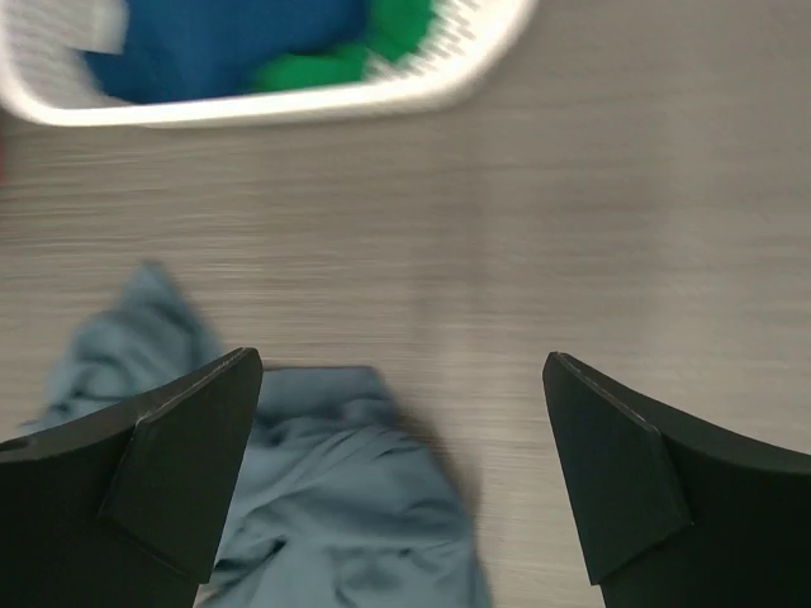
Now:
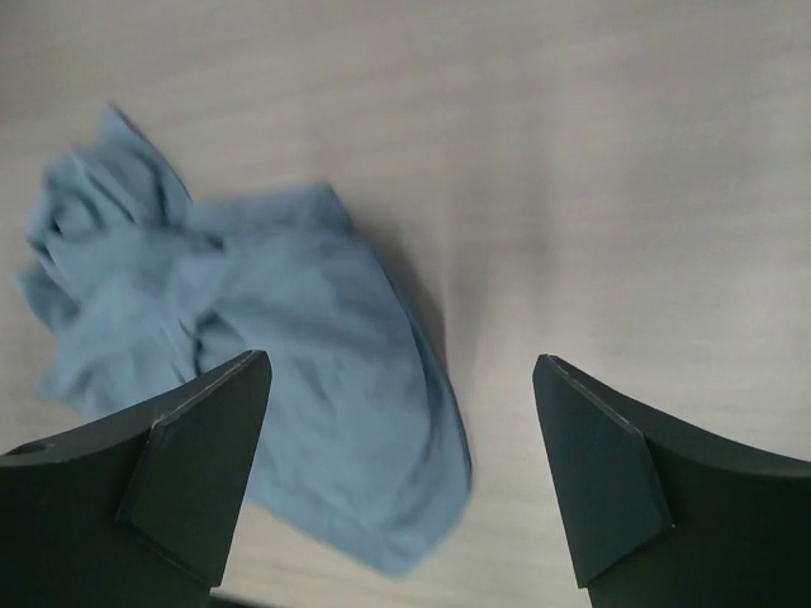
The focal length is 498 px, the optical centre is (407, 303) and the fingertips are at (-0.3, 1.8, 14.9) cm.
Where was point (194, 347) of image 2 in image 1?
[236, 530]
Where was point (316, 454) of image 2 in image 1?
out of view
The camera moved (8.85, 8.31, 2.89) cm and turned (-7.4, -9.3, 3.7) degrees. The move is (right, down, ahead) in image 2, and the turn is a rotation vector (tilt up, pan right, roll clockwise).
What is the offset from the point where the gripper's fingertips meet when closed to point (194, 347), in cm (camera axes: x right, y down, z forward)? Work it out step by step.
Match in image 1: (236, 530)
Lens distortion: small
With the camera's turn undone = (236, 530) rotated by (7.4, 9.3, -3.7) degrees = (340, 456)
Parallax in x = 340 − 194 = 146 px
Pixels from centre = 340 − 407 = -67 px
Depth = (focal length × move right − pixels from centre × move ahead) / parallax = (498 × 8.85 − (-67) × 2.89) / 146 = (4407.3 − (-193.63)) / 146 = 4600.93 / 146 = 31.5 cm
Right of the camera = (x − centre x) × depth / focal length = (194 − 407) × 31.5 / 498 = -13.5 cm
Down from the camera = (y − centre y) × depth / focal length = (347 − 303) × 31.5 / 498 = 2.8 cm
Offset = (right, down, depth) − fingertips = (-13.5, 2.8, 31.5) − (-0.3, 1.8, 14.9) = (-13.2, 1.0, 16.6) cm
Between the fingers? no
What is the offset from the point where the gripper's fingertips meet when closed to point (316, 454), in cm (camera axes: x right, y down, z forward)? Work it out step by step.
Match in image 1: out of view, so can't triangulate
Estimated depth ≈ 34.8 cm
Right of the camera = (x − centre x) × depth / focal length = (316 − 407) × 34.8 / 498 = -6.4 cm
Down from the camera = (y − centre y) × depth / focal length = (454 − 303) × 34.8 / 498 = 10.6 cm
Offset = (right, down, depth) − fingertips = (-6.4, 10.6, 34.8) − (-0.3, 1.8, 14.9) = (-6.1, 8.8, 19.9) cm
Between the fingers? no
